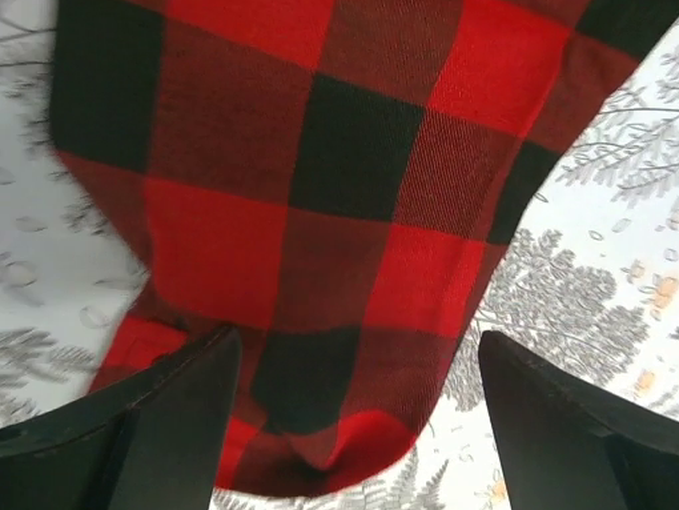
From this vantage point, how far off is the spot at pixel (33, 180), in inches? 5.6
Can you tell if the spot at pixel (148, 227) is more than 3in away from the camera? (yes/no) yes
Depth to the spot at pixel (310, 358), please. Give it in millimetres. 178
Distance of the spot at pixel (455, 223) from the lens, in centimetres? 17.1
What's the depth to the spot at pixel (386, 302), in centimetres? 17.7
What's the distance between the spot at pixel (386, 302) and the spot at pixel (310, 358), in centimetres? 3.2
